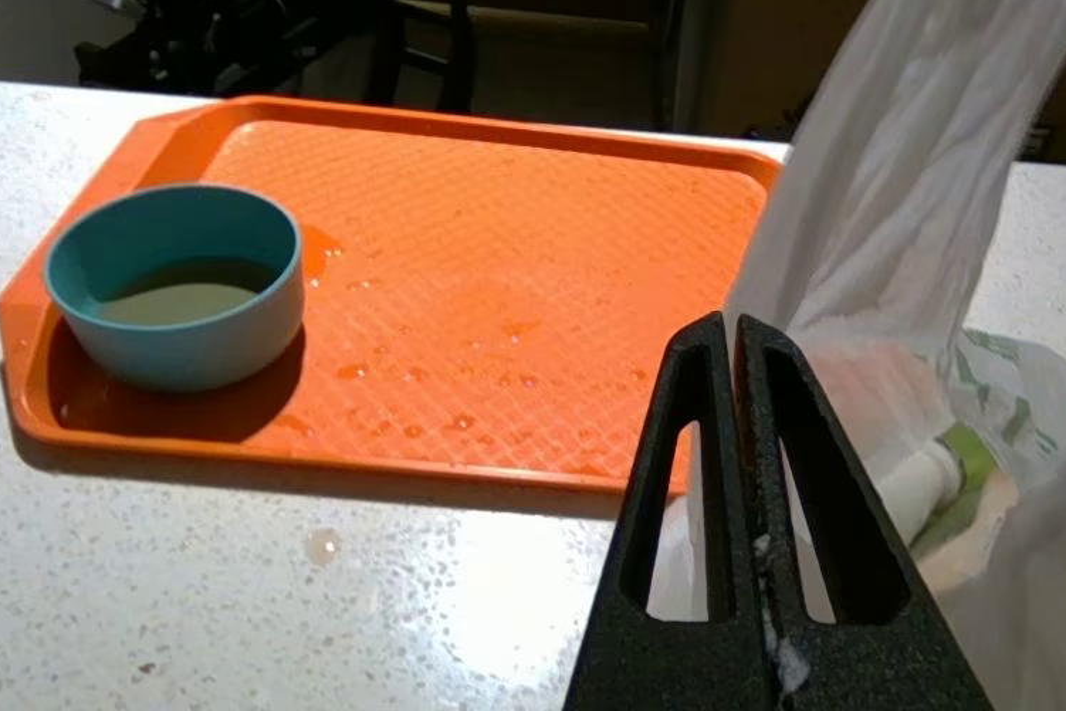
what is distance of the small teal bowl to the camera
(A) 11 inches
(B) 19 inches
(B)
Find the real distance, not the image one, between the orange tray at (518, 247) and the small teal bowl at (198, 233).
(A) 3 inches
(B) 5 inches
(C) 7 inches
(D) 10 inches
(C)
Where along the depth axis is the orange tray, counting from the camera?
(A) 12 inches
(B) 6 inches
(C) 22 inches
(C)
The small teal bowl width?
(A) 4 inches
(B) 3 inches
(A)
